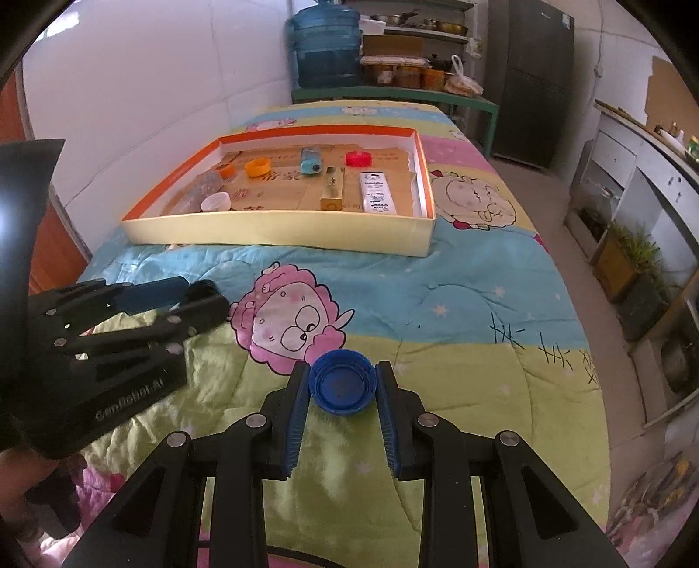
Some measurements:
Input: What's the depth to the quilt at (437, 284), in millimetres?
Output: 170 millimetres
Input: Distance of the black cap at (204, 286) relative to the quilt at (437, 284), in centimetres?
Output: 15.5 centimetres
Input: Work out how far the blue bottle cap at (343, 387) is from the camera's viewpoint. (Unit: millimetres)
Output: 117 millimetres
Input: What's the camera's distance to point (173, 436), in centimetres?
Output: 6.3 centimetres
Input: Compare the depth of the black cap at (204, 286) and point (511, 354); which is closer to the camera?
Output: Point (511, 354)
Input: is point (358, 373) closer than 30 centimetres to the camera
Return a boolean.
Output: True
